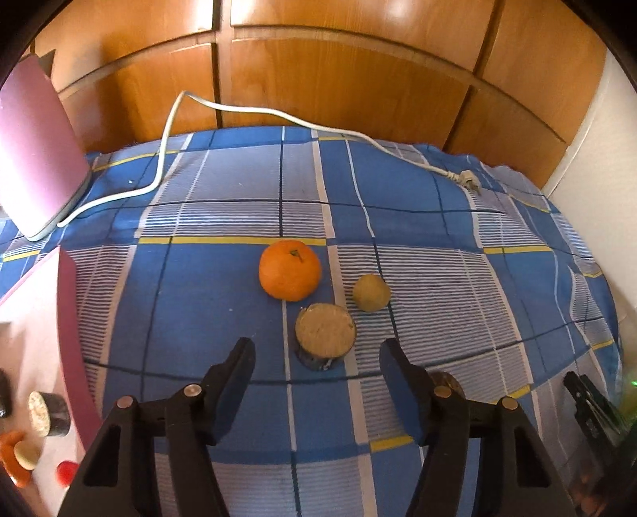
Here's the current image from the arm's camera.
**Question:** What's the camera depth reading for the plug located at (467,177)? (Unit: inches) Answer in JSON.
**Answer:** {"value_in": 10.3}

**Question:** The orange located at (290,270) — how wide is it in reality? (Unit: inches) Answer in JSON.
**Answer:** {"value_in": 1.6}

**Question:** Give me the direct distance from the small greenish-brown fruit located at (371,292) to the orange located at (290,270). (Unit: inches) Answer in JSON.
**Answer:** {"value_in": 2.1}

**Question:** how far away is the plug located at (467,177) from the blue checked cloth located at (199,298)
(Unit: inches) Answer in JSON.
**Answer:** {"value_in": 13.3}

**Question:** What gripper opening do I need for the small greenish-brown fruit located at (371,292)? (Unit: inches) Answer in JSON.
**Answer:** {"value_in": 1.0}

